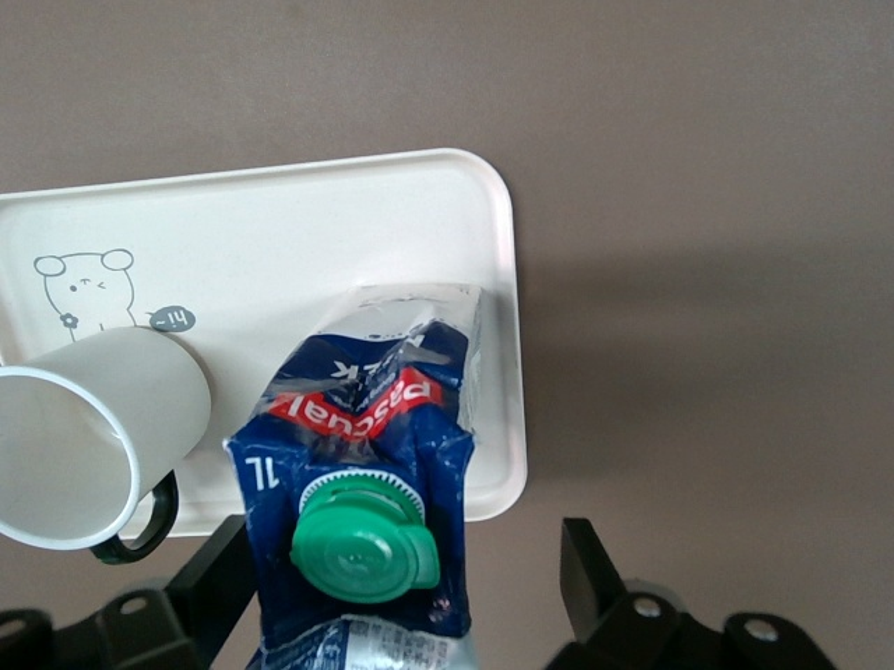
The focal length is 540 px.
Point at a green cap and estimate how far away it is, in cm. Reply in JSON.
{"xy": [365, 547], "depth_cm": 12.4}
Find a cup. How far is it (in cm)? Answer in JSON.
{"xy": [76, 485], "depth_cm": 29.4}
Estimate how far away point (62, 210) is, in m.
0.302
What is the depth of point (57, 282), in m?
0.315
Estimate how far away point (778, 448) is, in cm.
32.7
